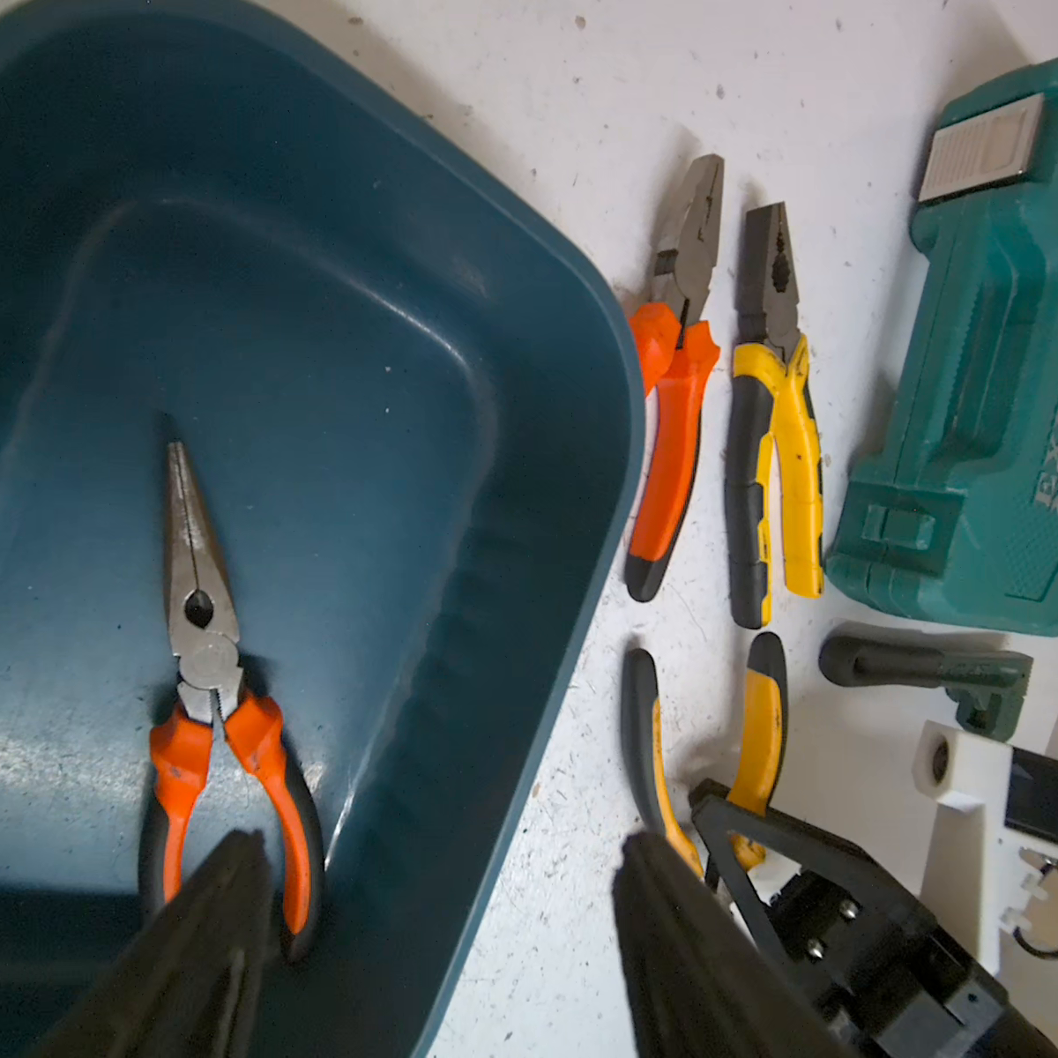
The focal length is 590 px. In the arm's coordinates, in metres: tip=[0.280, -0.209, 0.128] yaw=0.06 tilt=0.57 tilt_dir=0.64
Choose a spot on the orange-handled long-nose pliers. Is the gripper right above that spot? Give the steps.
Orange-handled long-nose pliers: pixel (203, 632)
Spot straight below the gripper: (283, 636)
Error right in the image: about -0.024 m
Error up in the image: about 0.009 m
Image right, in the arm's axes = (cos(yaw), sin(yaw)) = (cos(0.06), sin(0.06)) = (0.998, 0.060)
Image up, in the arm's axes = (-sin(yaw), cos(yaw)) = (-0.060, 0.998)
Move = error right * image right + error up * image up = -0.024 * (0.998, 0.060) + 0.009 * (-0.060, 0.998) = (-0.024, 0.008) m
Goal = tip + move = (0.280, -0.209) + (-0.024, 0.008) = (0.256, -0.201) m
Distance to move = sqrt((-0.024)^2 + 0.008^2) = 0.025 m
Lined up (within 0.02 m)? 0.025 >= 0.02, so no
